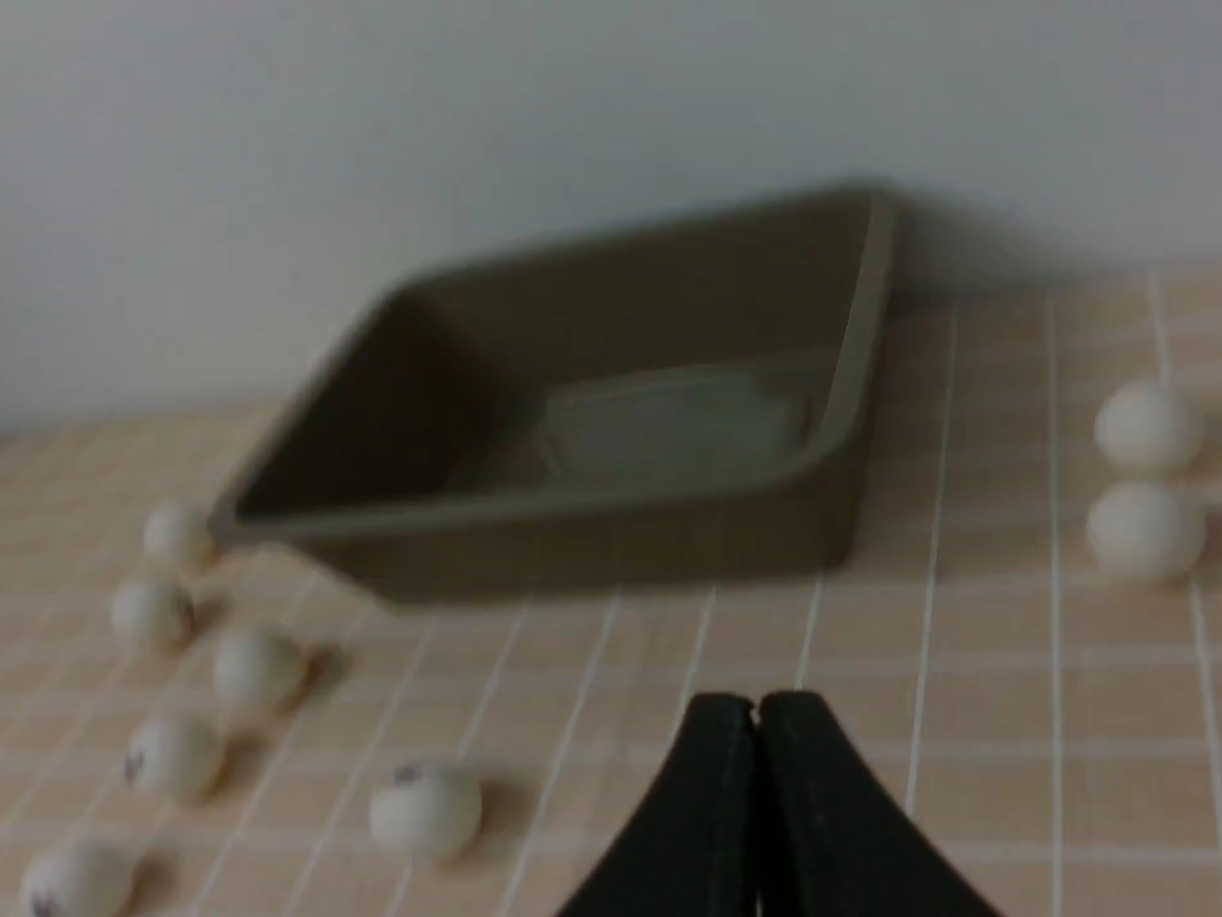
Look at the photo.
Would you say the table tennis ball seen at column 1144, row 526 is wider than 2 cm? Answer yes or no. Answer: yes
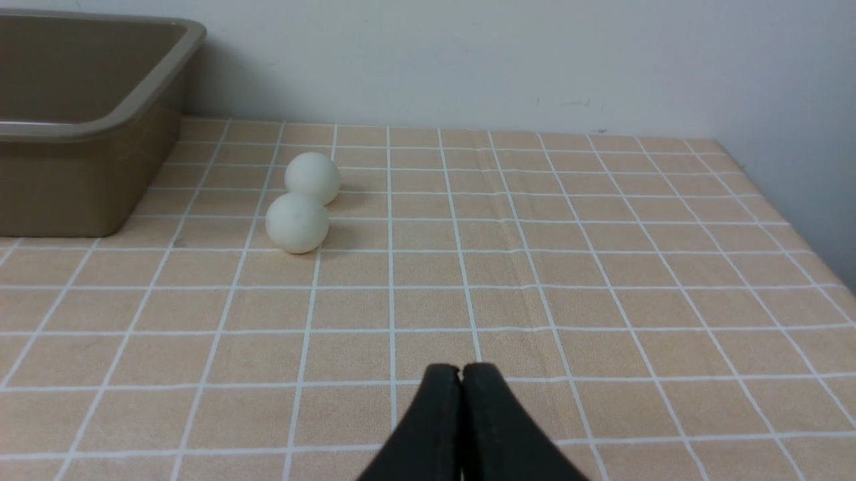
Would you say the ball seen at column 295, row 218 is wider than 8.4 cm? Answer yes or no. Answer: no
